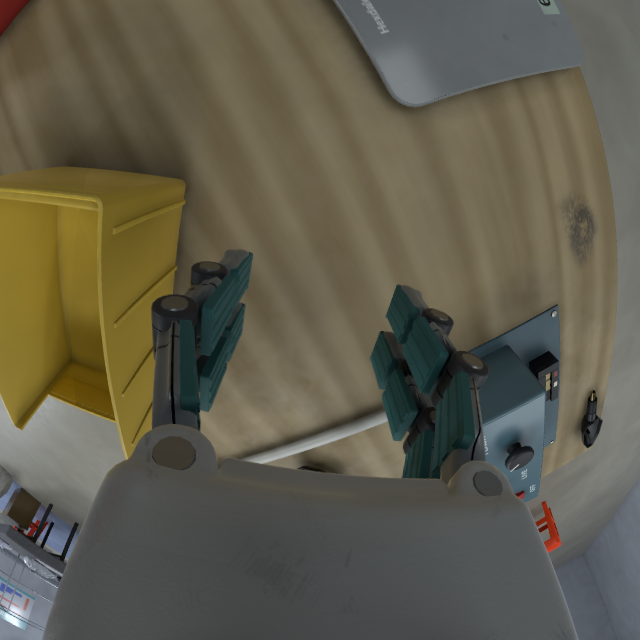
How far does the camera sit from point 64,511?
2189 millimetres

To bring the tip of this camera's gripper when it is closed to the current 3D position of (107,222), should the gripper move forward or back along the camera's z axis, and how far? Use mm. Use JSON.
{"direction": "back", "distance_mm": 21}

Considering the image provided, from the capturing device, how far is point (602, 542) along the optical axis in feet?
11.873

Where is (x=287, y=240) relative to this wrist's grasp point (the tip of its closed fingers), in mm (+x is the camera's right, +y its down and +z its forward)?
(-25, -68, 107)

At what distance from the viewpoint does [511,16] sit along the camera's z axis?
0.459 feet

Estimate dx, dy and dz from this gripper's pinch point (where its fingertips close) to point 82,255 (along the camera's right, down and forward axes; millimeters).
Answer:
(-233, -66, 99)

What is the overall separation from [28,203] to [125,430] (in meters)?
0.213

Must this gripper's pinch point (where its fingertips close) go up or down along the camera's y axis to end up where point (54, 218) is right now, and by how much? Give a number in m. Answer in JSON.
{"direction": "up", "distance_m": 0.101}

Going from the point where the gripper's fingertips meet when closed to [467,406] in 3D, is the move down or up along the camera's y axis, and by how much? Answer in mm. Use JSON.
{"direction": "down", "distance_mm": 21}

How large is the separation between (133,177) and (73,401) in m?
0.239

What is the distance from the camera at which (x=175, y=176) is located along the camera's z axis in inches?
8.87

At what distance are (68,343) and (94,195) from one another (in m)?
0.273

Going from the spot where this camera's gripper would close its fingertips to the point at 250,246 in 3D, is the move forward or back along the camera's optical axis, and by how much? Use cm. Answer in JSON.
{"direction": "forward", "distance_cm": 10.8}

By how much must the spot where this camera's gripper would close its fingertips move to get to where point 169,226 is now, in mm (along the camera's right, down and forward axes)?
(-114, -75, 70)

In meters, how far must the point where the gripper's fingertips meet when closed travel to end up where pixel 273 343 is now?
0.161

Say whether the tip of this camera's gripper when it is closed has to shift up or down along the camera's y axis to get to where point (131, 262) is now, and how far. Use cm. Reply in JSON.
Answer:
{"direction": "up", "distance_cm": 3.8}

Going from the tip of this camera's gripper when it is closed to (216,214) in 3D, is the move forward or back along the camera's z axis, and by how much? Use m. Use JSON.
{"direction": "forward", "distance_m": 0.094}

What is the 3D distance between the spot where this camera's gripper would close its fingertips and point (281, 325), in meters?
0.149

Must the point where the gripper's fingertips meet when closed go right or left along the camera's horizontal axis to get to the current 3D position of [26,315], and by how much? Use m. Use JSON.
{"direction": "left", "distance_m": 0.278}

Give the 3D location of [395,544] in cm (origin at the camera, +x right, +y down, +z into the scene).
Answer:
(1.2, 3.4, 3.9)
